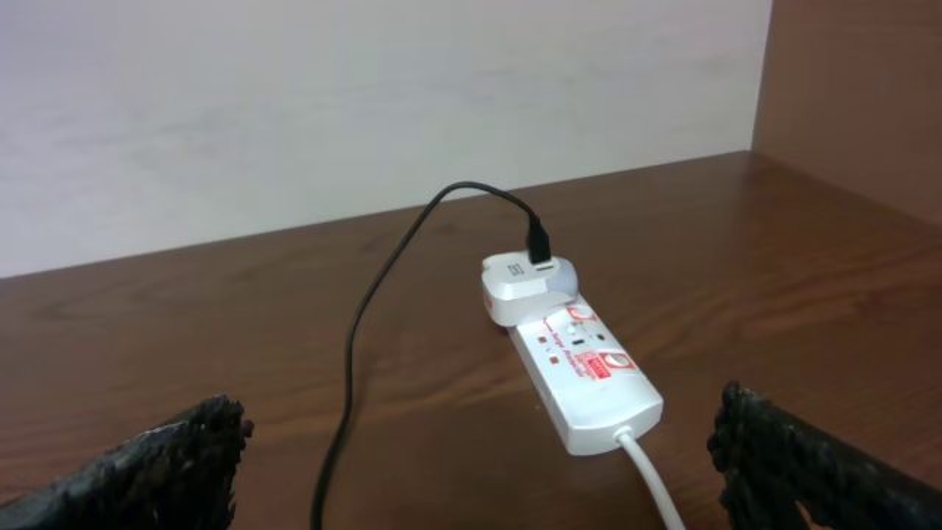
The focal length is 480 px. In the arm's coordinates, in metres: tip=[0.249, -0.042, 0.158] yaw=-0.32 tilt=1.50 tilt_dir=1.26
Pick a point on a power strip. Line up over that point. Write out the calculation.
Power strip: at (604, 402)
Going straight down, the gripper lands: below the picture
Error right in the picture ≈ 0.065 m
Error up in the picture ≈ 0.141 m
Picture right, in the arm's axes = (cos(yaw), sin(yaw)) = (cos(-0.32), sin(-0.32)) = (0.949, -0.315)
Picture up, in the arm's axes = (-sin(yaw), cos(yaw)) = (0.315, 0.949)
Move = error right · picture right + error up · picture up = 0.065 · (0.949, -0.315) + 0.141 · (0.315, 0.949) = (0.106, 0.113) m
New position = tip + move = (0.249, -0.042) + (0.106, 0.113) = (0.355, 0.071) m
Length of the move = √(0.106² + 0.113²) = 0.155 m
Lined up already (within 0.02 m)? 0.155 ≥ 0.02, so no
